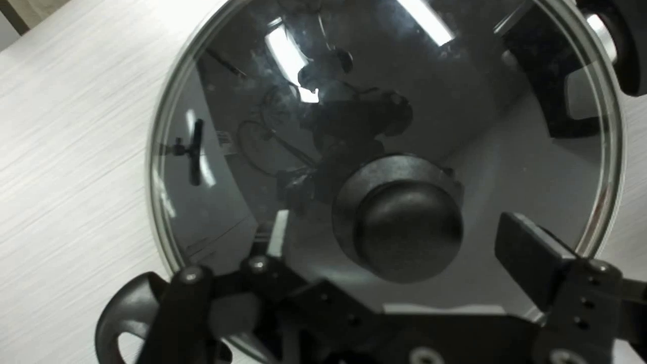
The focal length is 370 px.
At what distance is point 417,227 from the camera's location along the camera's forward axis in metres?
0.142

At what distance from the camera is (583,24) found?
0.170 m

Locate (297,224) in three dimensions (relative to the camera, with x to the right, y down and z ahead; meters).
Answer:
(-0.014, 0.022, 0.202)

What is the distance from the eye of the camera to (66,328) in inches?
13.58

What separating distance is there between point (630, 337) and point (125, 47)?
329mm

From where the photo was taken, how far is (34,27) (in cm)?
27.1

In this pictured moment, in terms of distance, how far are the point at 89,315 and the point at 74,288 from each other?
0.095 feet

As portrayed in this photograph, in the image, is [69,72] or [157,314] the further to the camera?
[69,72]

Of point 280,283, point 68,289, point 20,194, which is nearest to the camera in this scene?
point 280,283

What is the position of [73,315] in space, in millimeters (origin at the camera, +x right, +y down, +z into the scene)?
(-230, 122, 341)

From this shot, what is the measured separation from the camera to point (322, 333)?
84mm

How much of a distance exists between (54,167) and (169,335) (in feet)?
0.940

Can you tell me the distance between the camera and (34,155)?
29.8 cm

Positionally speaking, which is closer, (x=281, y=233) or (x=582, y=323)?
(x=582, y=323)

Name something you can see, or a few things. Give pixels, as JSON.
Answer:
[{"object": "lid", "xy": [469, 141]}]

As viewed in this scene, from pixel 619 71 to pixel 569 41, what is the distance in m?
0.036

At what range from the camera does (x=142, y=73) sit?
0.283 m

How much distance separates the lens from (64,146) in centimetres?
29.7
